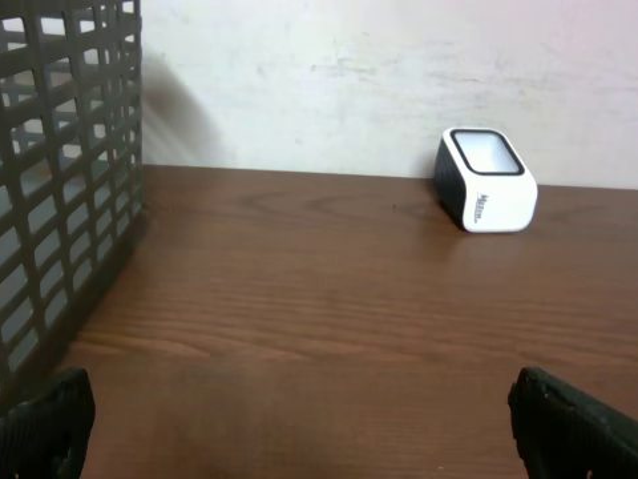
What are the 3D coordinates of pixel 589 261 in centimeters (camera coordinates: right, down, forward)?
(28.9, 2.4, 47.3)

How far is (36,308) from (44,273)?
21mm

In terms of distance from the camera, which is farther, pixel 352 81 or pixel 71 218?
pixel 352 81

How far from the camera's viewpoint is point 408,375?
31.2cm

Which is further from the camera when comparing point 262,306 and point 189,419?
point 262,306

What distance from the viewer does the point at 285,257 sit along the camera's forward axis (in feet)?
1.394

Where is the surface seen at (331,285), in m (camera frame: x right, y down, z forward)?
(0.011, 0.042, 0.394)

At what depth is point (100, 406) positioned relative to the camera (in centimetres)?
26.4

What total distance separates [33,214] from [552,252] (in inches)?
19.20

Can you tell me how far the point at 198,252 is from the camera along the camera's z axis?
420 millimetres

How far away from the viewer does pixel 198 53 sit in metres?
0.523

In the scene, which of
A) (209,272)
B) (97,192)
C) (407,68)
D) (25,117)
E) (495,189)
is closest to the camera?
(25,117)

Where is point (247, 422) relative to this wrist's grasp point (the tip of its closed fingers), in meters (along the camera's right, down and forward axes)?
(-0.039, 0.080, 0.171)

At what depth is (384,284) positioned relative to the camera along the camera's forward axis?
404mm

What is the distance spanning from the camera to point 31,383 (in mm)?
258

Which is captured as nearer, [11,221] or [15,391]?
[11,221]

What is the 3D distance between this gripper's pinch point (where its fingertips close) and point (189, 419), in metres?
0.200

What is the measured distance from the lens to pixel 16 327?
0.758 ft

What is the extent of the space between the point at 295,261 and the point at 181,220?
0.143 metres

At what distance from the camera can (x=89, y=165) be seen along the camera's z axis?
0.289m

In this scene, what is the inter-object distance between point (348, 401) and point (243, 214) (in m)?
0.267

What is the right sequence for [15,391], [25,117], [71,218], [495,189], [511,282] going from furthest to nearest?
[495,189], [511,282], [71,218], [15,391], [25,117]

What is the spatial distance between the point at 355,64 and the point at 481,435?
440mm

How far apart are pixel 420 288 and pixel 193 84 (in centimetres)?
37.7

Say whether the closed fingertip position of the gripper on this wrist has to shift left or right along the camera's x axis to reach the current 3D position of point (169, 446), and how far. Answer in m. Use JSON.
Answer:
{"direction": "left", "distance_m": 0.082}

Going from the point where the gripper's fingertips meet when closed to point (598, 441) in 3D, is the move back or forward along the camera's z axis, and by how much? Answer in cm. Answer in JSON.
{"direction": "back", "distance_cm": 2.7}

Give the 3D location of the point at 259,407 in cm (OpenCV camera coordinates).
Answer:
(-3.8, 10.8, 27.6)
